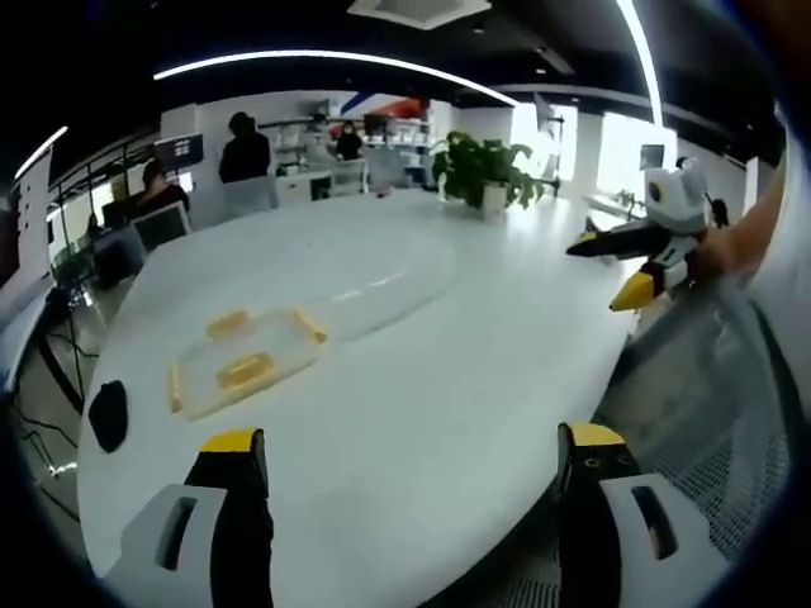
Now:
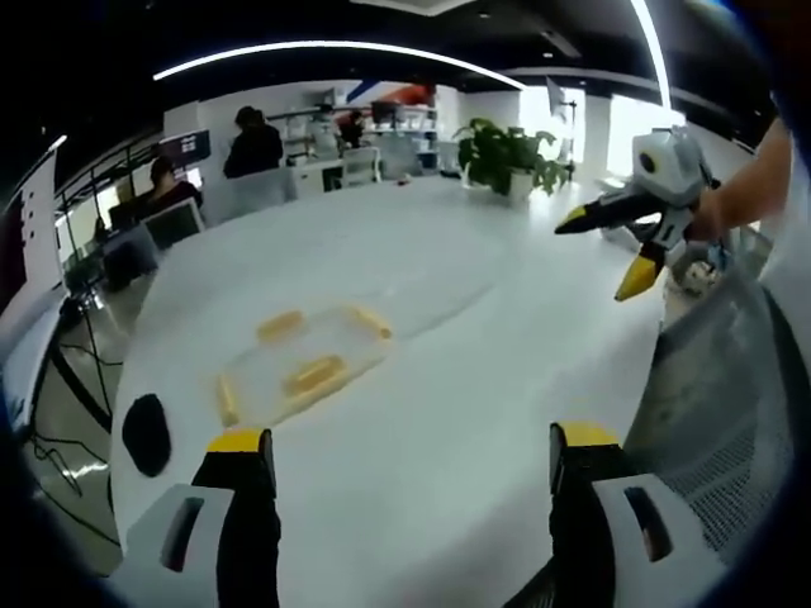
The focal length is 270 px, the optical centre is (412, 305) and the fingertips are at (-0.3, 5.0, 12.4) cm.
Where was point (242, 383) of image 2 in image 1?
[188, 374]
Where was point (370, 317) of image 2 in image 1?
[307, 321]
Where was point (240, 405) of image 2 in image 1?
[184, 393]
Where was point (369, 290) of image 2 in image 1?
[318, 296]
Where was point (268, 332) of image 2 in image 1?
[217, 330]
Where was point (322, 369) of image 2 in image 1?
[251, 365]
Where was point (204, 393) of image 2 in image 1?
[159, 381]
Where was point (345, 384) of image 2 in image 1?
[278, 381]
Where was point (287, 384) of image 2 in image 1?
[221, 376]
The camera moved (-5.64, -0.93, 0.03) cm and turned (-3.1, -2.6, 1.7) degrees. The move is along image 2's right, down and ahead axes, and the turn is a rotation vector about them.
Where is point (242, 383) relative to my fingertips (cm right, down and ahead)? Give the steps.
Match in image 1: (188, 374)
Lens distortion: too large to triangulate
Estimated depth ~ 23.6 cm
Right of the camera ~ -18.0 cm
Down from the camera ~ 8.3 cm
Offset = (right, down, depth) - fingertips = (-18.0, 8.3, 23.6) - (-0.3, 5.0, 12.4) = (-17.7, 3.3, 11.2) cm
If I closed now, would that point be between the fingertips? no
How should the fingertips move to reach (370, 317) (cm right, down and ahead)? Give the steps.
Match in image 1: (307, 321)
Lens distortion: too large to triangulate
Estimated depth ~ 30.4 cm
Right of the camera = (x - centre x) * depth / focal length = (370 - 412) * 30.4 / 270 = -4.7 cm
Down from the camera = (y - centre y) * depth / focal length = (317 - 305) * 30.4 / 270 = 1.4 cm
Offset = (right, down, depth) - fingertips = (-4.7, 1.4, 30.4) - (-0.3, 5.0, 12.4) = (-4.4, -3.6, 18.0) cm
If I closed now, would that point be between the fingertips? no
